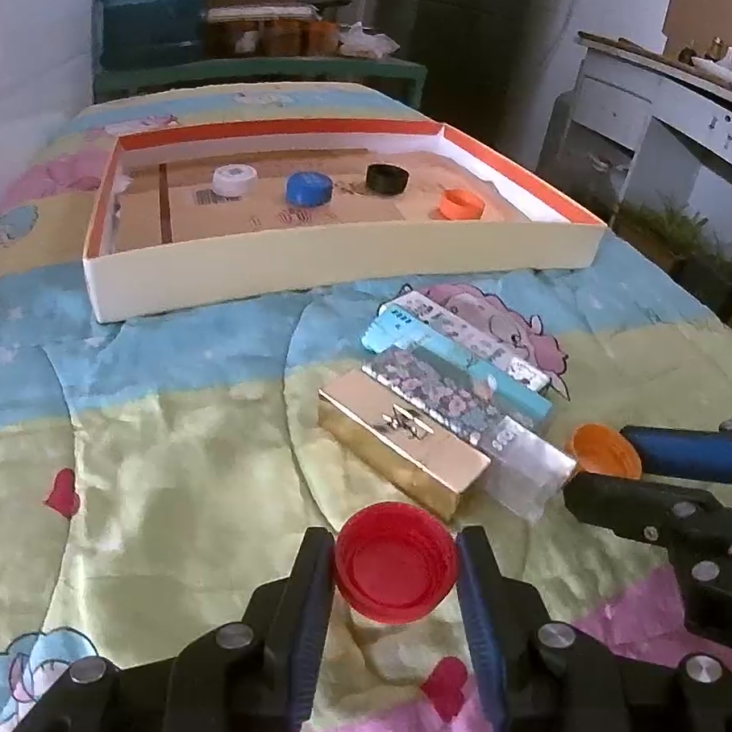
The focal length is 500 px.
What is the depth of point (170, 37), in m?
0.790
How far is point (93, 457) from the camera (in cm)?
14.6
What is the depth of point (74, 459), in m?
0.144
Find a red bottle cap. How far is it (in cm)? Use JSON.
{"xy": [396, 567], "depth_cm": 11.7}
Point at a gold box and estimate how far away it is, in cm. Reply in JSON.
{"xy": [403, 442], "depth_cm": 15.3}
